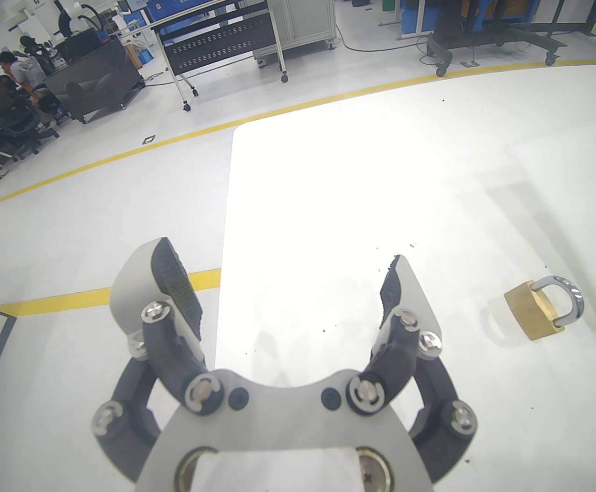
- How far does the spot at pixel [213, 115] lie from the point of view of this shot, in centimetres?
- 230.1 centimetres
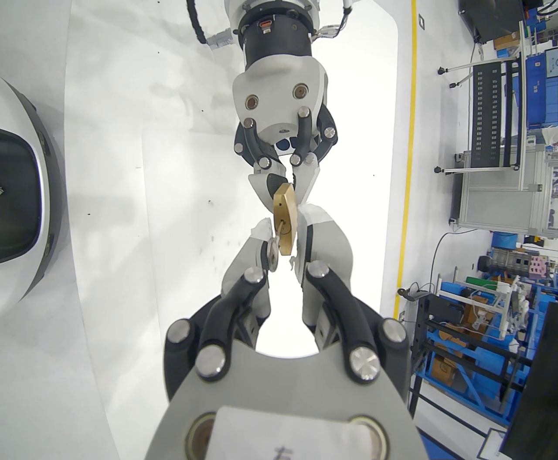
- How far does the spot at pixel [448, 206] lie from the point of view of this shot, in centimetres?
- 267.3 centimetres
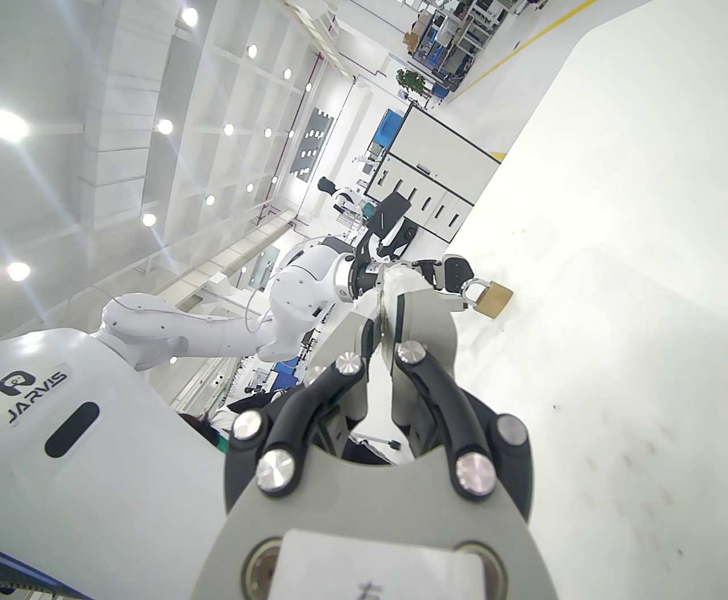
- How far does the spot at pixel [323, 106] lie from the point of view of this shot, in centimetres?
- 587.4 centimetres
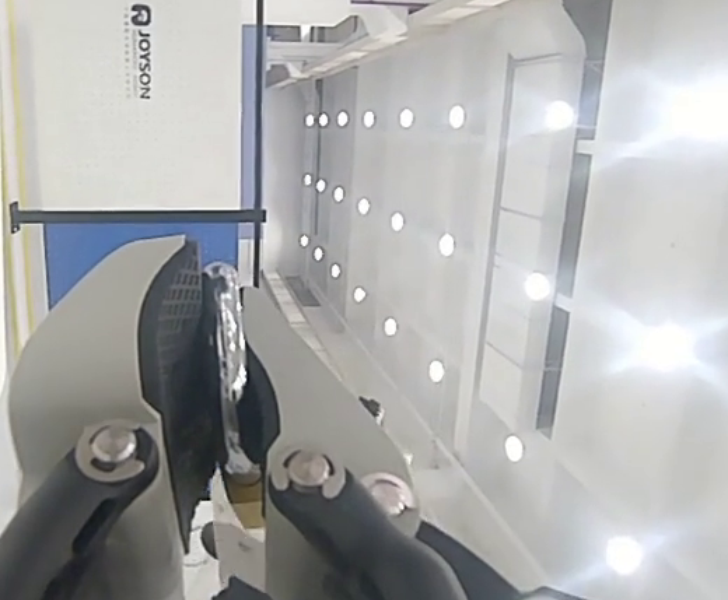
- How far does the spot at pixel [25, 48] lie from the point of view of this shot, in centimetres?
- 261.4 centimetres
